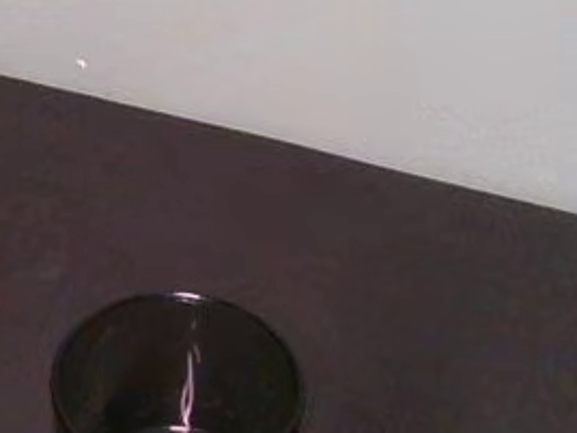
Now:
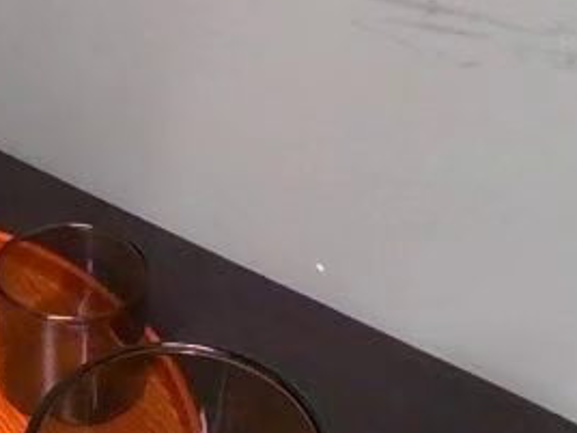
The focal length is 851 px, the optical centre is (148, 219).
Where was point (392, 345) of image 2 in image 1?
[153, 119]
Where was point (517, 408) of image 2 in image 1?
[267, 148]
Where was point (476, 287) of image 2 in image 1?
[214, 44]
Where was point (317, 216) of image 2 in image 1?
[65, 10]
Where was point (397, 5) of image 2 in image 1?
out of view
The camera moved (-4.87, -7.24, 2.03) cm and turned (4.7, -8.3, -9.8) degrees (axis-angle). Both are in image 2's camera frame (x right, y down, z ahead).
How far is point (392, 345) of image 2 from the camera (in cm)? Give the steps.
Same point in image 1: (153, 119)
Lens distortion: small
With the camera's turn undone = (153, 119) rotated by (-4.7, 8.3, 9.8) degrees = (287, 201)
Parallax in y = 201 - 345 = -144 px
Pixels from centre = 201 - 219 = -18 px
Depth = (focal length × move down - pixels from centre × move ahead) / parallax = (851 × (-7.24) - (-18) × 2.03) / (-144) = (-6161.24 - (-36.54)) / (-144) = -6124.7 / (-144) = 42.5 cm
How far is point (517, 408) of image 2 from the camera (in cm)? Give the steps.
Same point in image 1: (267, 148)
Lens distortion: small
With the camera's turn undone = (267, 148) rotated by (-4.7, 8.3, 9.8) degrees = (400, 249)
Parallax in y = 249 - 408 = -159 px
Pixels from centre = 249 - 219 = 30 px
Depth = (focal length × move down - pixels from centre × move ahead) / parallax = (851 × (-7.24) - 30 × 2.03) / (-159) = (-6161.24 - 60.9) / (-159) = -6222.14 / (-159) = 39.1 cm
